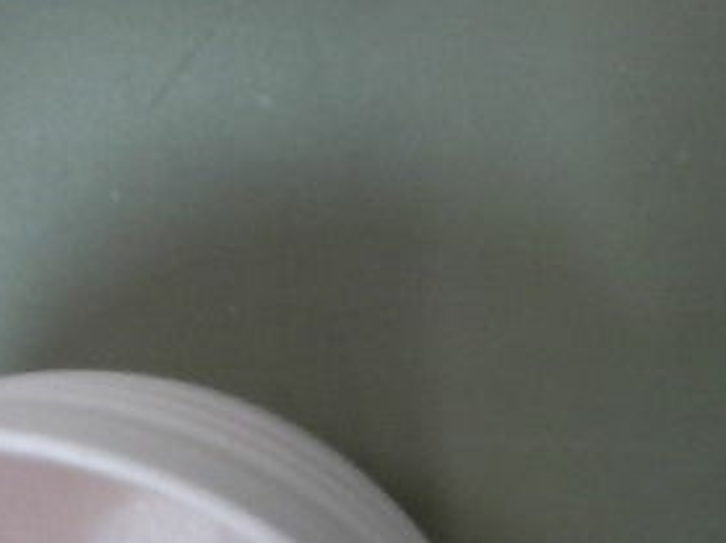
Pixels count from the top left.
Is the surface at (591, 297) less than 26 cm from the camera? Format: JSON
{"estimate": true}
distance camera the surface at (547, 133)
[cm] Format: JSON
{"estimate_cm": 16.0}
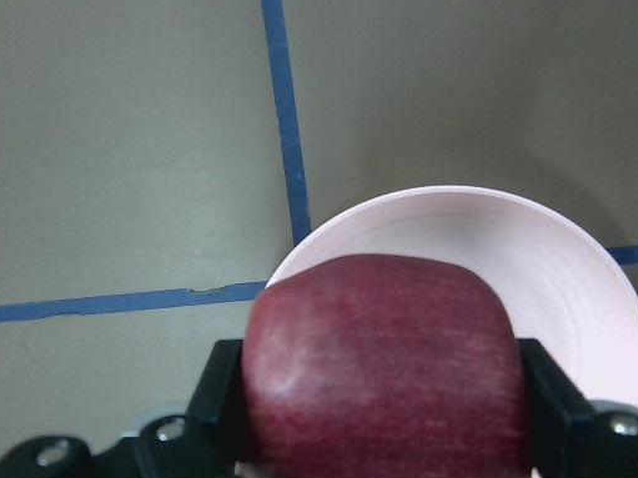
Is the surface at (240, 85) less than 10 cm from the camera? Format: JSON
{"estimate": false}
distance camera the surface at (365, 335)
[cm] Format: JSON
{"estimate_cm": 13.2}
